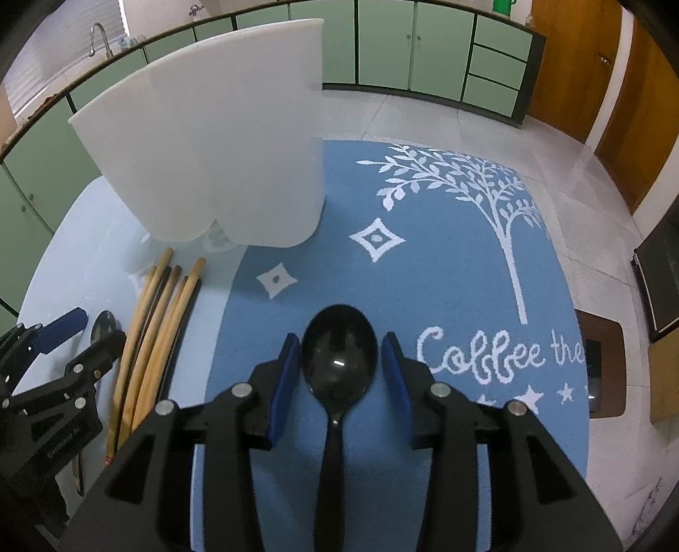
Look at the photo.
In camera coordinates, the spot at (264, 228) has a depth of 15 cm.
Between the spot at (409, 91) and the spot at (521, 172), the greater distance from the camera belongs to the spot at (409, 91).
When the spot at (445, 316) and the spot at (525, 449) are compared by distance to the camera, the closer is the spot at (525, 449).
The spot at (264, 228) lies at a distance from the spot at (521, 172) of about 143 cm.
Measured in 3D, the distance from the spot at (445, 316) to the spot at (409, 91) is 190 cm.
Along the camera's viewing axis, the spot at (188, 179) is 12 cm out.
The distance between the lens and the spot at (556, 325) is 12 cm.
